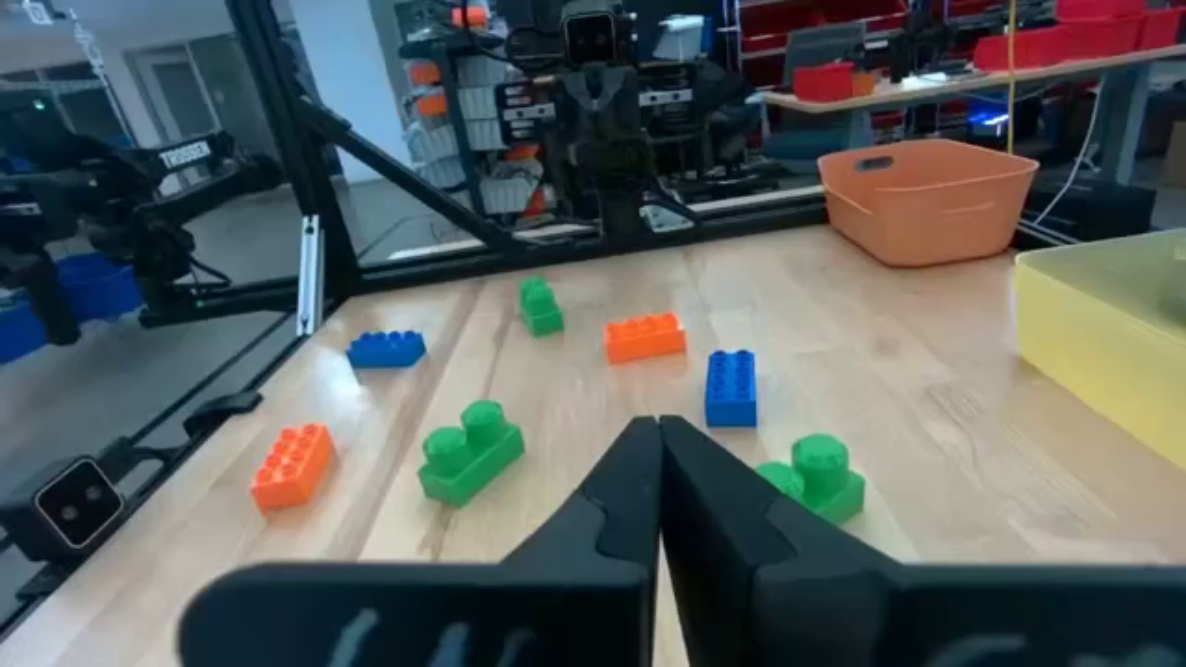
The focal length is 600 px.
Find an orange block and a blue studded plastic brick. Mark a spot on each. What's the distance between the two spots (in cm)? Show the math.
Orange block: pixel (649, 336), depth ≈ 47.5 cm
Blue studded plastic brick: pixel (731, 388), depth ≈ 38.5 cm
Gap across the image ≈ 5.6 cm
Depth gap = 47.5 − 38.5 = 9.0 cm
Straight-line distance = √(gap across the image² + depth gap²) = √(5.6² + 9.0²) = 10.6 cm
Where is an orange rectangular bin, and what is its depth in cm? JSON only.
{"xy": [923, 195], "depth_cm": 51.3}
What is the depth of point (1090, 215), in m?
2.494
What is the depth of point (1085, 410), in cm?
34.0
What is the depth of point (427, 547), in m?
0.326
